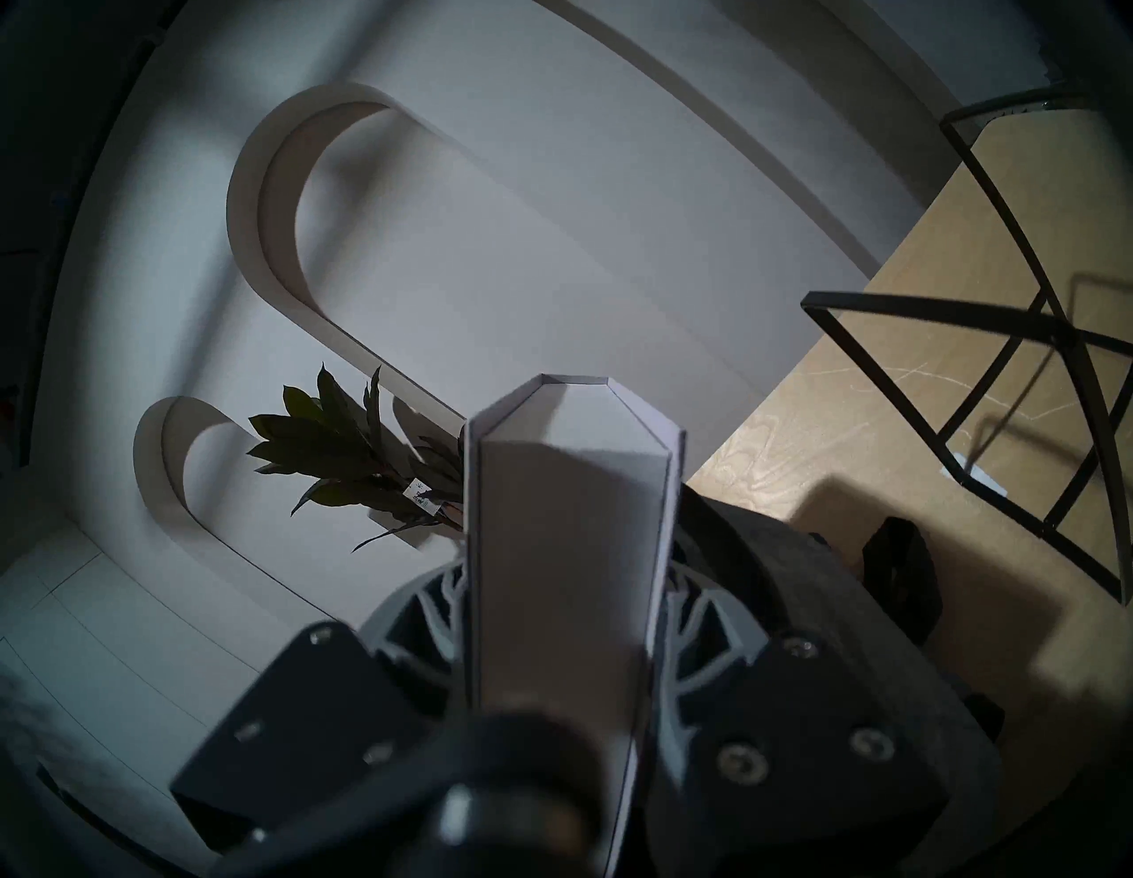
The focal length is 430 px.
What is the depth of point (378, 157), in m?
1.396
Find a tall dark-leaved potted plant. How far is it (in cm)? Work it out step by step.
Position in the image: (328, 437)
Edge pixels: (284, 405), (443, 524)
Apparent span = √((443 − 284)² + (524 − 405)²) = 199 px
True span ≈ 62.8 cm
Depth = focal length × true span / apparent span = 430 × 62.8 / 199 = 135.7 cm
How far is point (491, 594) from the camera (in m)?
0.090
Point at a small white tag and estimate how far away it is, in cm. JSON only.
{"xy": [418, 486], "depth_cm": 142.1}
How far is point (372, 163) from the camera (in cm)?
140.3
